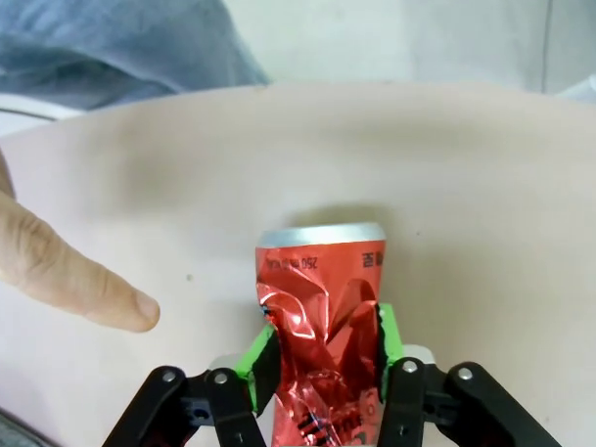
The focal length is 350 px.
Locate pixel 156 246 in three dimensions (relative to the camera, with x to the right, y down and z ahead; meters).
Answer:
(-0.074, 0.012, 0.177)

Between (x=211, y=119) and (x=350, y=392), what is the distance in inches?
5.53

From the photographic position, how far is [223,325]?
0.17 m

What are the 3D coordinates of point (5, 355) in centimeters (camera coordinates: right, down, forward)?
(-24.3, 10.6, 21.0)

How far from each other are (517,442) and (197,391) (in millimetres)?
100

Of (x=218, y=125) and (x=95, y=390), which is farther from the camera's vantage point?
(x=95, y=390)

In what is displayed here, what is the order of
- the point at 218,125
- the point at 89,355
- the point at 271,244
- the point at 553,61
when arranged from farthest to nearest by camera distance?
the point at 553,61 → the point at 89,355 → the point at 218,125 → the point at 271,244

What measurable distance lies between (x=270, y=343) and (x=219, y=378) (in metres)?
0.03

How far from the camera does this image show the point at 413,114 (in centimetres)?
15.3

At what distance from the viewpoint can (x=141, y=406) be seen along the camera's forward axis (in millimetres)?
94

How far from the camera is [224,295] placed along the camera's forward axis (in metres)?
0.17

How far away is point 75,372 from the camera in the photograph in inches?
7.65

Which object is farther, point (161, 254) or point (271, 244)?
point (161, 254)

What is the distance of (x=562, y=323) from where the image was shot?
147 mm

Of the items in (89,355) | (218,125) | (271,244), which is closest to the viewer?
(271,244)

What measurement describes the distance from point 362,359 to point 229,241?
0.269ft

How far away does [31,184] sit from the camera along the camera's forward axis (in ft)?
0.62

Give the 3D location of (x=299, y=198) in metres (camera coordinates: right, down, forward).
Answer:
(0.001, -0.012, 0.164)

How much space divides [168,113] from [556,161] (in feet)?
0.65

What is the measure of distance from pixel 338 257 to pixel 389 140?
0.06 meters

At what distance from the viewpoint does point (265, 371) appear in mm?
127

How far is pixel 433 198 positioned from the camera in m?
0.15

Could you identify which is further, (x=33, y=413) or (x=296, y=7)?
(x=296, y=7)
